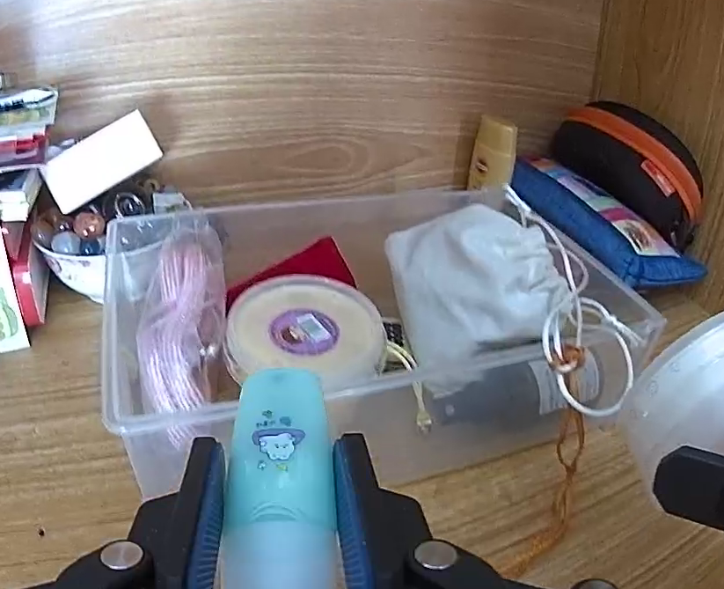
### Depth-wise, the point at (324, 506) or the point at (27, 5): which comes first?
point at (324, 506)

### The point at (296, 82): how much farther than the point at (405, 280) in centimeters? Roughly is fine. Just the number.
9

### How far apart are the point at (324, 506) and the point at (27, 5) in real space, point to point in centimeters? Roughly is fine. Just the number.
36

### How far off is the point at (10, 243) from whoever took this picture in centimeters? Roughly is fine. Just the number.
25

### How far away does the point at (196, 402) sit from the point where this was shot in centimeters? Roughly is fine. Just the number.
20

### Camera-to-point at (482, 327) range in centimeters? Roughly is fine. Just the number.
26

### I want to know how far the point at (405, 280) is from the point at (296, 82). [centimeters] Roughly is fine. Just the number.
20

